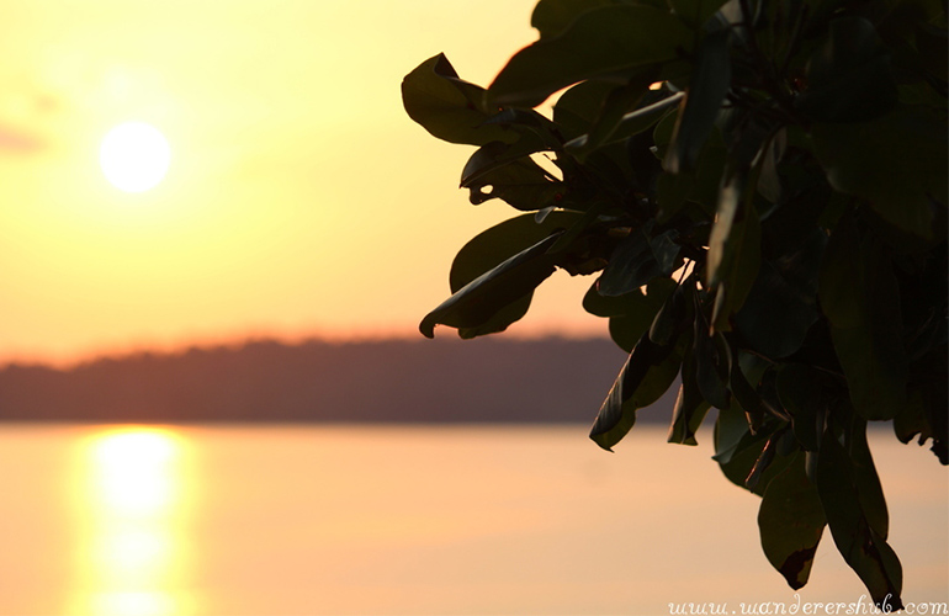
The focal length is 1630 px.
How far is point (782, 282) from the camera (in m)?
1.025
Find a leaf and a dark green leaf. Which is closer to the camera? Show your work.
Leaf: at (865, 320), depth ~ 101.6 cm
Dark green leaf: at (592, 52), depth ~ 91.9 cm
Depths: 91.9 < 101.6
Closer: dark green leaf
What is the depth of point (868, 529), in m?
1.150
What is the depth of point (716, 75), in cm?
86.6
